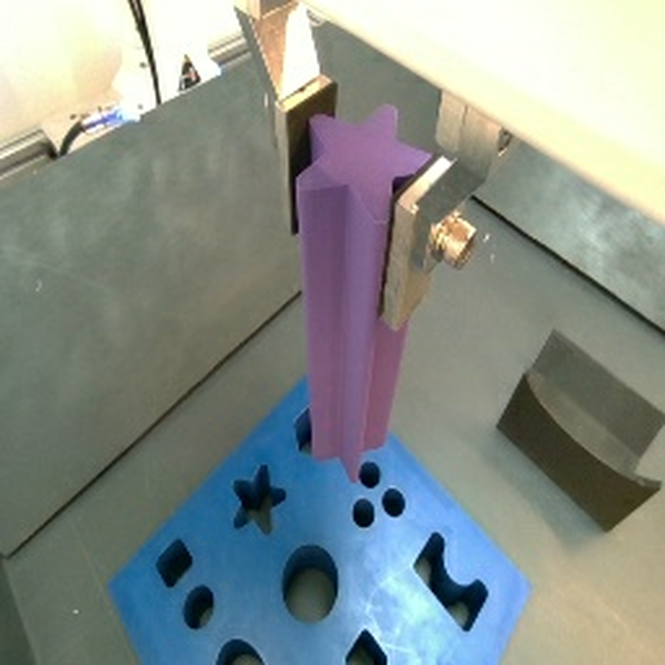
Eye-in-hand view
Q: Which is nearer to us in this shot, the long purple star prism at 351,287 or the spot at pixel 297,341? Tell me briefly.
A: Looks like the long purple star prism at 351,287.
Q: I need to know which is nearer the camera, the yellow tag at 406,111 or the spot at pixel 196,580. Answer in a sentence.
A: I'd need a view that shows the yellow tag, and this one doesn't.
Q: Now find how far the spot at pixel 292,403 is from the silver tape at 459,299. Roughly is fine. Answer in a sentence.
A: I don't see any silver tape in this image.
